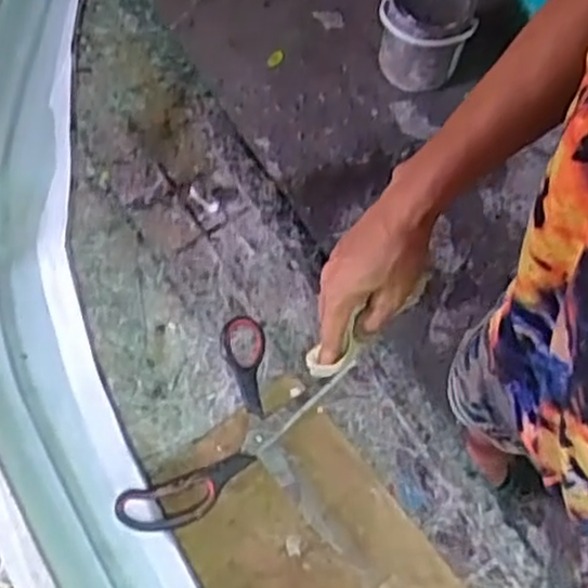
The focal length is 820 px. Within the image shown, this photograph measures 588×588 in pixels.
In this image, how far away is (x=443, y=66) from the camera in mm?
1691

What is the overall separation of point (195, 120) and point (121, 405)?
285 millimetres

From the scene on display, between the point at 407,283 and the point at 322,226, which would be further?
the point at 322,226

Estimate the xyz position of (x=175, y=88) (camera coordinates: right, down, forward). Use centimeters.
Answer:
(-11.8, -20.5, 81.1)

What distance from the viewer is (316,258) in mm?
774

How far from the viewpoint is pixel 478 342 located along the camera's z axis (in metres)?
0.870

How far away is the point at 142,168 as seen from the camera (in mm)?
789

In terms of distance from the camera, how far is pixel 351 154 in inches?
66.72

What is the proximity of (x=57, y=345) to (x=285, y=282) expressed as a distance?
212mm

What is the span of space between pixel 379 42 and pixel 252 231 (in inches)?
46.59

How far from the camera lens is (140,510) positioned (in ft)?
2.207

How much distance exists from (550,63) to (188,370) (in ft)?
1.311

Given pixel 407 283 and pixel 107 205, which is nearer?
pixel 407 283

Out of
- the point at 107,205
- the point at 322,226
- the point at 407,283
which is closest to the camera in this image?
the point at 407,283

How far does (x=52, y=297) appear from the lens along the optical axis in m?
0.738

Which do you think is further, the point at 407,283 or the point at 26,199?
the point at 26,199

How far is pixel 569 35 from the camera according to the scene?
0.526 meters

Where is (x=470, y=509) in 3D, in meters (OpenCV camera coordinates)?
(0.152, 0.185, 0.713)

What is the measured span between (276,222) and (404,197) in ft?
0.689

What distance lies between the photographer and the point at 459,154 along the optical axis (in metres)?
0.573

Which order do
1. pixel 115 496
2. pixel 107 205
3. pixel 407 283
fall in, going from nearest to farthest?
pixel 407 283 → pixel 115 496 → pixel 107 205

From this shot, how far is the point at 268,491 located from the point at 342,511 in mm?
65

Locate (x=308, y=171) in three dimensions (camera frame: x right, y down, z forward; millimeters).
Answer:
(29, -249, 1666)
